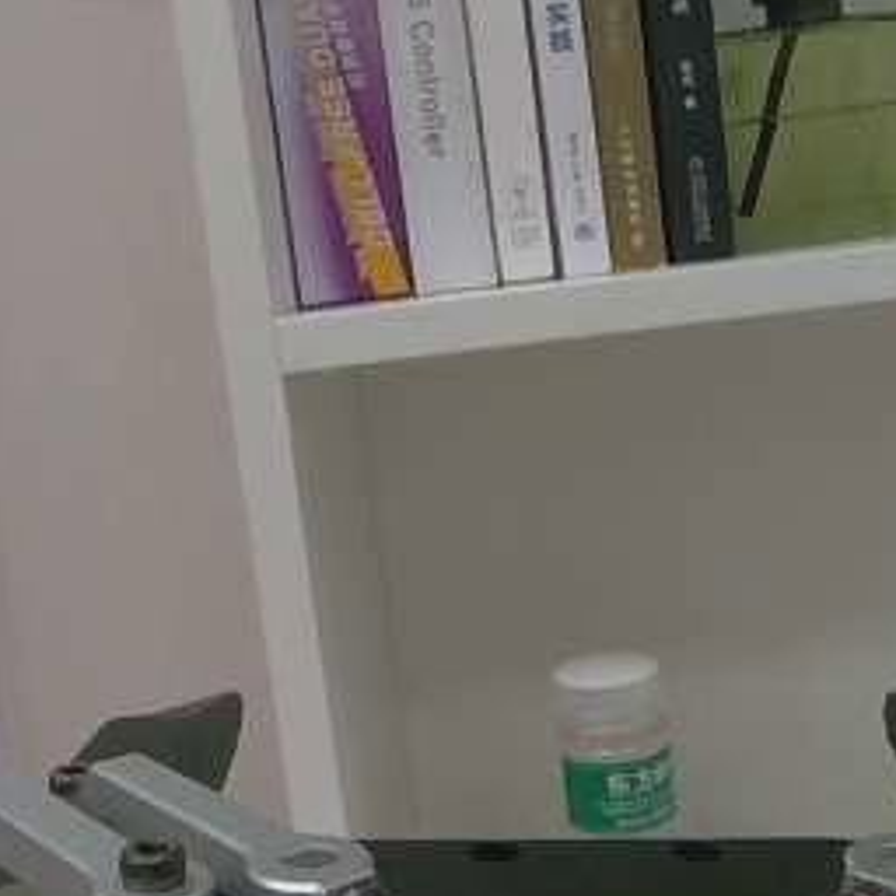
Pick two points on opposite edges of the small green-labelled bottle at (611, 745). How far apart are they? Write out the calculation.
True span: about 3.9 cm
Edges: (562, 749), (670, 741)
Span in pixels = sqrt((670 - 562)^2 + (749 - 741)^2) = 108 px
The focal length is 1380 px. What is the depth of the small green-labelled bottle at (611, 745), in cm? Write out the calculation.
Distance from the camera = focal length * true span / span in pixels = 1380 * 3.9 / 108 = 49.8 cm
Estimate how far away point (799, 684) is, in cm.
71.0
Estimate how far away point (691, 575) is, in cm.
70.3
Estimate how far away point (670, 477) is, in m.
0.70
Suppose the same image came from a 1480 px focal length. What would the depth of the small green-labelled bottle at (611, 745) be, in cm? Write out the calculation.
Distance from the camera = focal length * true span / span in pixels = 1480 * 3.9 / 108 = 53.4 cm
